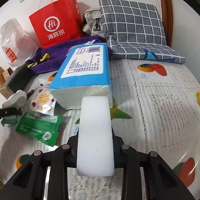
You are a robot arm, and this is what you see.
Q: Find the depth of the surface at (72, 100). Measure in centimeters. Leave out the unit.
A: 14.1
Q: Could you estimate how far the tissue pack at (84, 69) is from the camera? Measure in centimeters. Leave out the unit.
A: 13.5
Q: Is the surface at (33, 82) more than 40 cm from where the picture was taken?
A: no
Q: Is the surface at (168, 91) at a shallower depth than the surface at (146, 147)?
A: no
Q: Say whether the surface at (47, 114) is located less than 10 cm from the camera that shot this.
A: no
Q: how far is the surface at (72, 100) from the tissue pack at (84, 69) in real life
Measure in centimeters. Leave out the unit.
A: 5.0
Q: what is distance of the surface at (85, 42) to the camera
Measure in centimeters. Leave out the unit.
A: 36.0
Q: What's the camera's distance to the surface at (102, 111)? Measure in centimeters. Leave out the unit.
A: 9.8
